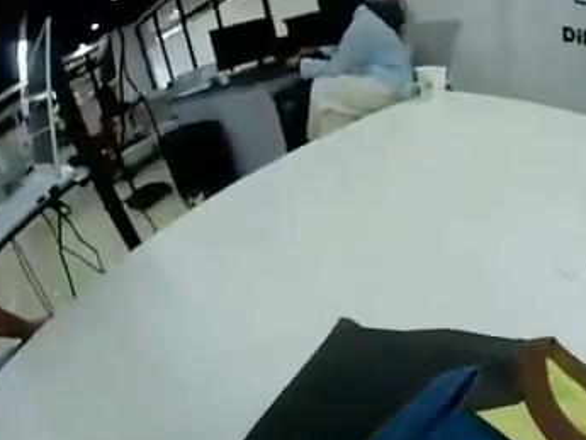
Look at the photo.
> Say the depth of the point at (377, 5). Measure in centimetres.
200.4 cm
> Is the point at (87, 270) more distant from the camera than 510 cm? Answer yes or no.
no
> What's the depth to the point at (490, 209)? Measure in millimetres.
333 mm
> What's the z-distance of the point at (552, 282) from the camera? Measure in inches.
8.9 in
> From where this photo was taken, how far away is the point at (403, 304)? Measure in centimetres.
25.2 cm
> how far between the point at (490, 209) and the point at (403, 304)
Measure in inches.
6.5 in
